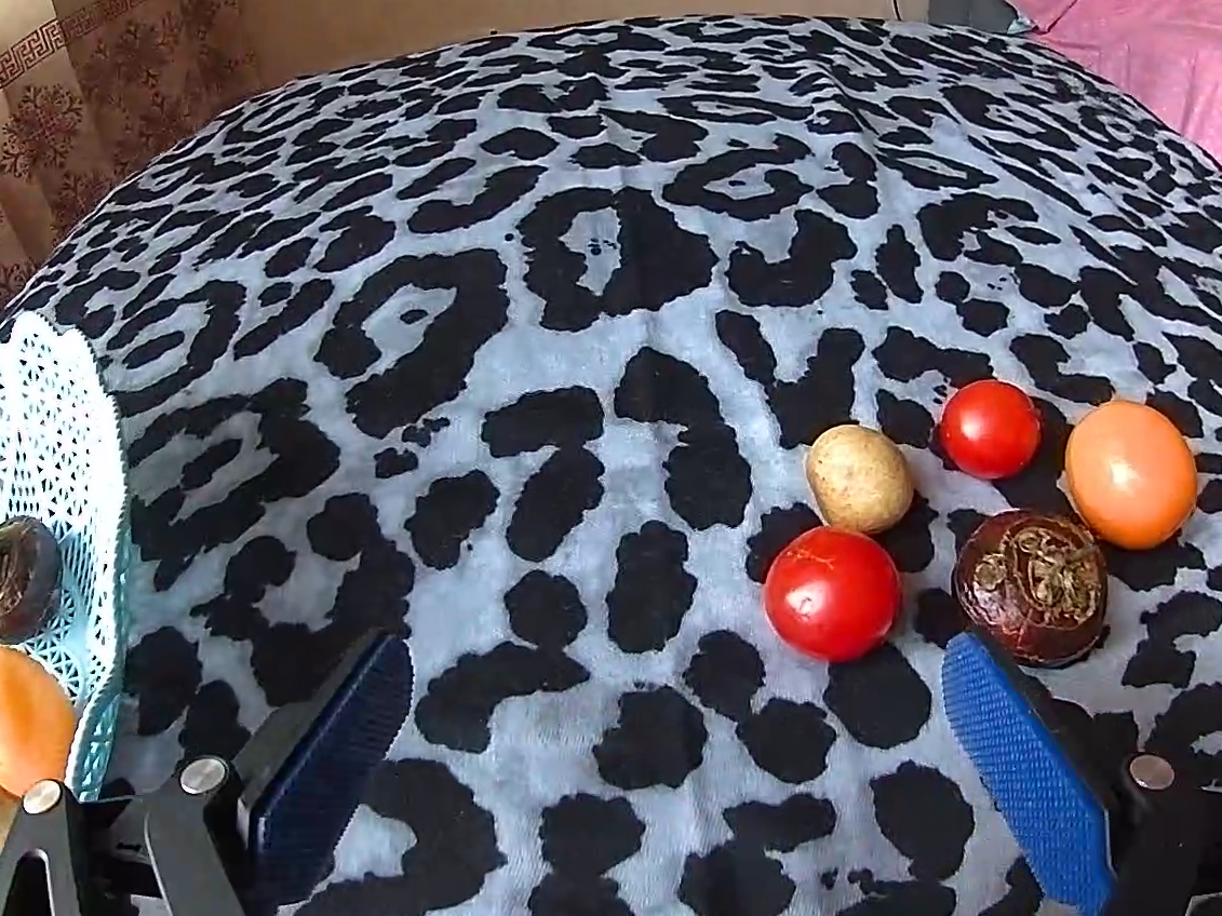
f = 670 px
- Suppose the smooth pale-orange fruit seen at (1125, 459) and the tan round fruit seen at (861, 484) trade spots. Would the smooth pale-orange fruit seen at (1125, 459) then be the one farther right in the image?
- no
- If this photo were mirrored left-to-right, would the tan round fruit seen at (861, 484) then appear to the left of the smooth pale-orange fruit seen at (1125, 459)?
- no
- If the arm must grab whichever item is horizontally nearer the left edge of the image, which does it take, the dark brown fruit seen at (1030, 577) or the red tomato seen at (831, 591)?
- the red tomato
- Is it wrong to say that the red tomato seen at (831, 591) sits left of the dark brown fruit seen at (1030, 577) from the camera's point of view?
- no
